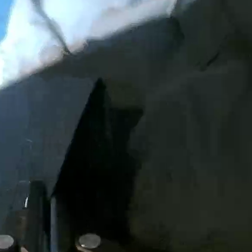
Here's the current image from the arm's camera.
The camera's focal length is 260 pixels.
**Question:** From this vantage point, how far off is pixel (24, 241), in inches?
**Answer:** Somewhere near 3.1 in.

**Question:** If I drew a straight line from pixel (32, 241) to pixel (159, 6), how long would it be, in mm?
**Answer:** I'd say 148 mm.

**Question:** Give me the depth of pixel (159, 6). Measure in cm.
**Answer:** 15.5 cm.

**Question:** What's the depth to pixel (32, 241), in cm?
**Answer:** 7.9 cm, roughly.

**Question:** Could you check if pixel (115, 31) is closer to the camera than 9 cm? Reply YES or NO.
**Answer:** NO.

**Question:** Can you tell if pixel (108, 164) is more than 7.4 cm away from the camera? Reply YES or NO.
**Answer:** YES.

